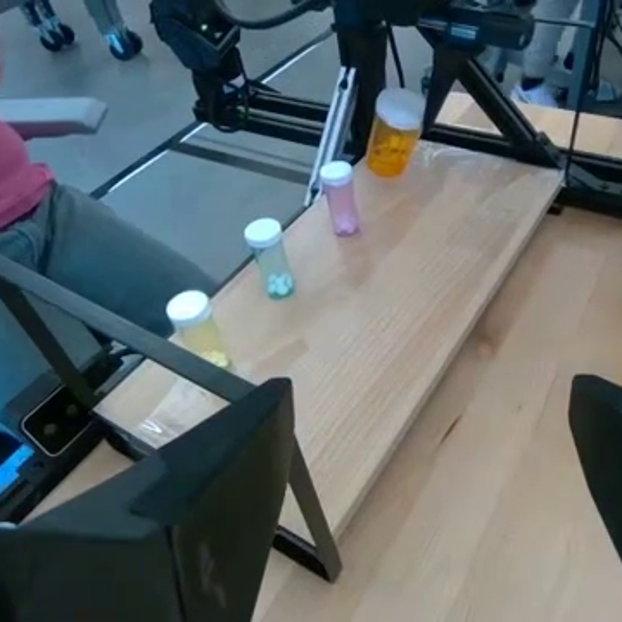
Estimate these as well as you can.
**Question:** Starting at the pink bottle at (336, 173) and applying the offset to the small yellowish bottle at (190, 304) twice, on which side of the small yellowish bottle at (190, 304) do you land, right or left?
**Answer:** left

**Question:** If paper is unrolled rightward across the image from beyond both, which of the pink bottle at (336, 173) or the small yellowish bottle at (190, 304) vanishes under it second?
**Answer:** the pink bottle

